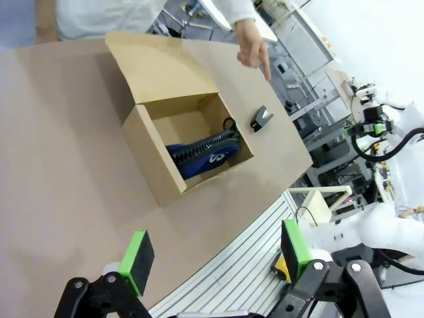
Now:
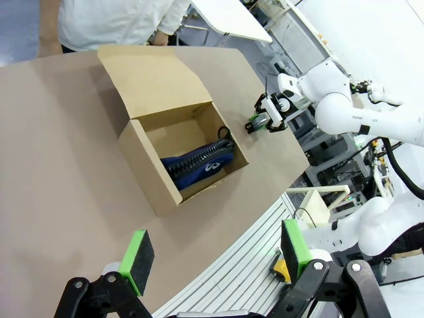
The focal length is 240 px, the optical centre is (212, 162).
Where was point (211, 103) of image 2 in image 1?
[217, 94]
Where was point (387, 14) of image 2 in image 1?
[392, 18]
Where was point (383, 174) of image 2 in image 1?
[385, 177]
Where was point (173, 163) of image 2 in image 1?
[178, 150]
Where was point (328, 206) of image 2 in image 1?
[329, 207]
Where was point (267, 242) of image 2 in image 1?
[269, 240]
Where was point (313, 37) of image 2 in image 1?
[317, 40]
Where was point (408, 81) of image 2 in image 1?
[411, 86]
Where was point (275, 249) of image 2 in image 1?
[276, 247]
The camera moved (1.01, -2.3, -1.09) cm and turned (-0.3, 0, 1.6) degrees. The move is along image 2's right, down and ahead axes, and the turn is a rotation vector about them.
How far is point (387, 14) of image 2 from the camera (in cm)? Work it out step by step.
Match in image 1: (392, 18)
Lens distortion: too large to triangulate
Estimated depth ≈ 240.4 cm
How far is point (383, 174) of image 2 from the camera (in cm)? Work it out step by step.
Match in image 1: (385, 177)
Lens distortion: too large to triangulate
Estimated depth ≈ 209.5 cm
